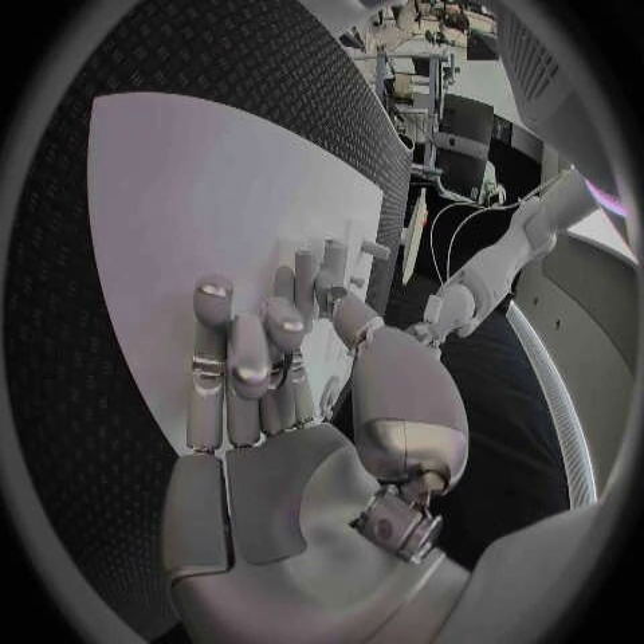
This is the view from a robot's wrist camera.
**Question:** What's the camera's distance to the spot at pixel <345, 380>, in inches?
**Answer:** 17.5 in

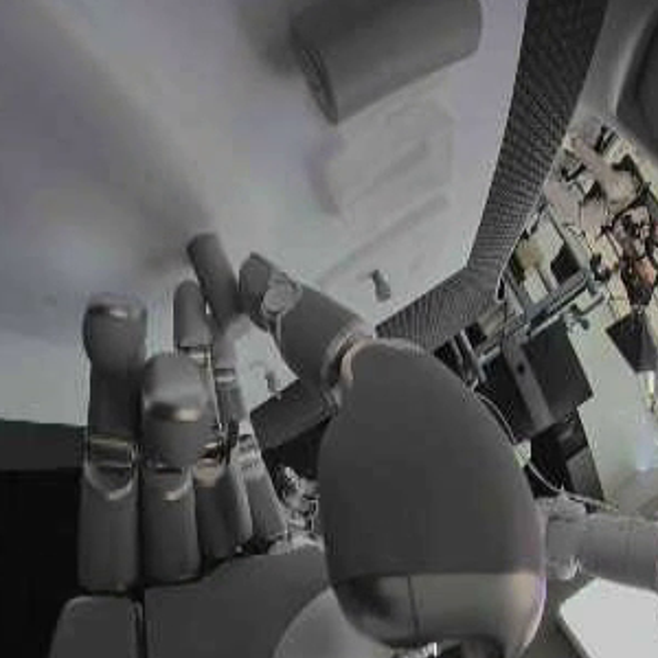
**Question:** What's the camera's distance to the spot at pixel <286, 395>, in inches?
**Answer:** 17.2 in

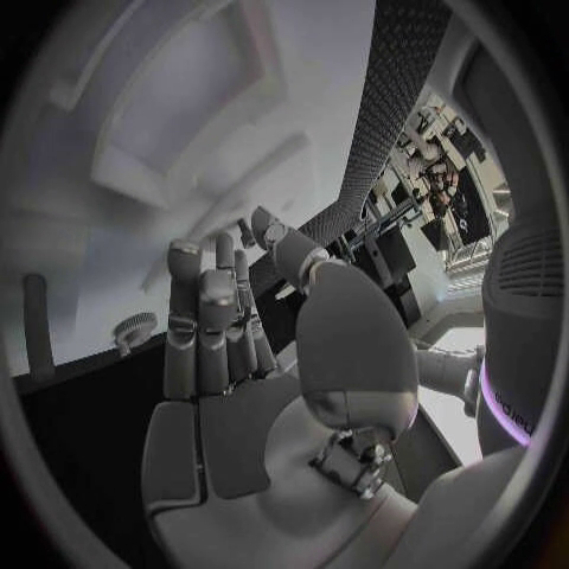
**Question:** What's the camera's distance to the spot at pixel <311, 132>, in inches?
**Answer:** 3.6 in

